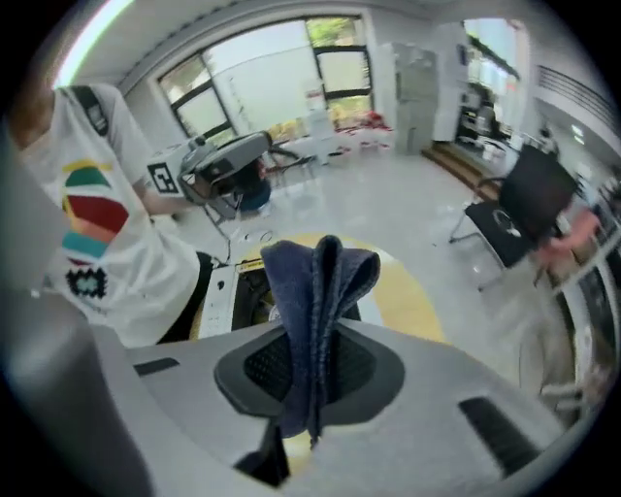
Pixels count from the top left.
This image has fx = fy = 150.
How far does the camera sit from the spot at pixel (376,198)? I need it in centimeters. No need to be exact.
Approximately 156 cm.
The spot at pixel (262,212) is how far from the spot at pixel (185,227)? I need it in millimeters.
Looks like 1557 mm.
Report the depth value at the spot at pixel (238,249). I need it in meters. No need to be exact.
It's about 1.48 m away.
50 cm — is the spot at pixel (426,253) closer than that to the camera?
No.
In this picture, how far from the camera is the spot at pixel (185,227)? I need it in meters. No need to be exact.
I'd say 2.06 m.
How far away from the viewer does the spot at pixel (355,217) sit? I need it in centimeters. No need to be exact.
That's 144 cm.
